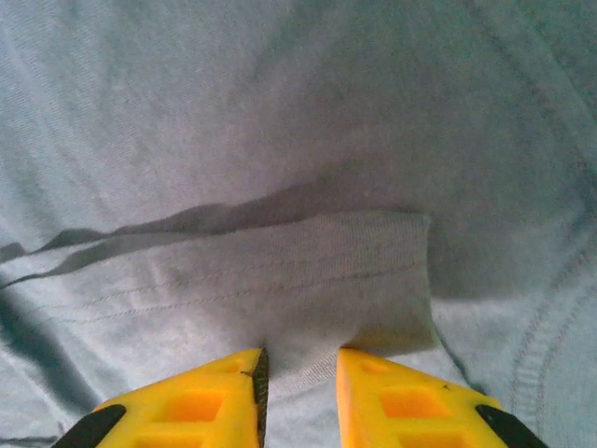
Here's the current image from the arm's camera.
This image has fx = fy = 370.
Query: which is deeper the spot at (476, 409) or the spot at (233, 70)
Use a full sentence.
Result: Between the spot at (476, 409) and the spot at (233, 70), the more distant from the lens is the spot at (233, 70).
Query: What depth does the camera see the spot at (222, 377) at? Use a full sentence.
Result: Along the camera's viewing axis, the spot at (222, 377) is 0.075 m out.
Query: From where the camera sits, does the spot at (442, 347) lie nearer than the spot at (430, 150)? True or false?
Result: False.
Query: What's the z-distance of the spot at (333, 127) from the camera? Use a full sentence.
Result: In camera coordinates, the spot at (333, 127) has a depth of 0.092 m.
